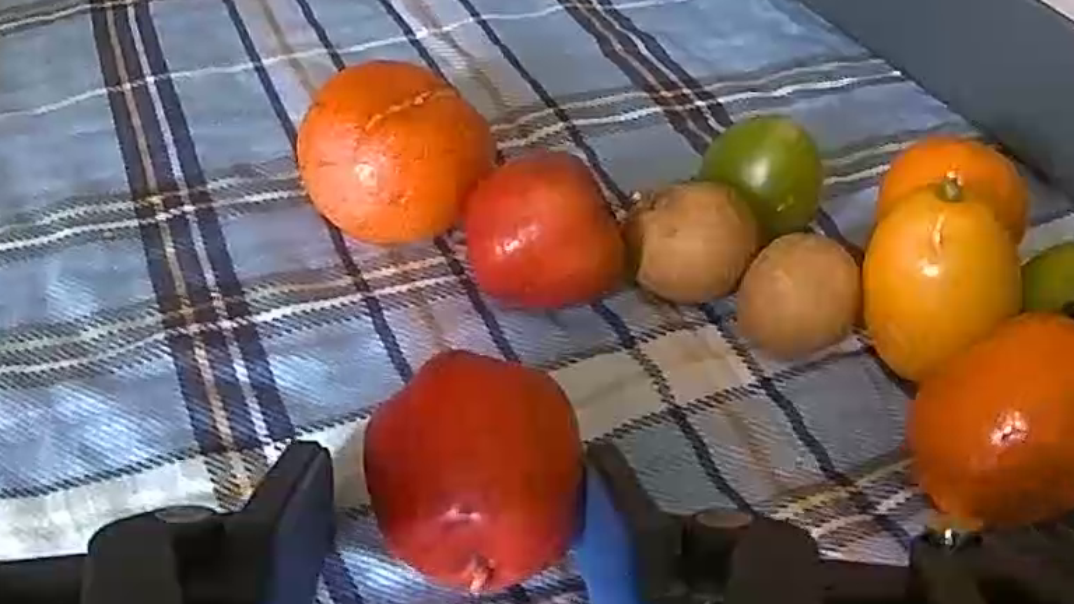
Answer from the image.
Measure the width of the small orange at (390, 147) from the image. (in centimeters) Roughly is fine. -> 4 cm
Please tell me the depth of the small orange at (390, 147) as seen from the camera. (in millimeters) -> 197 mm
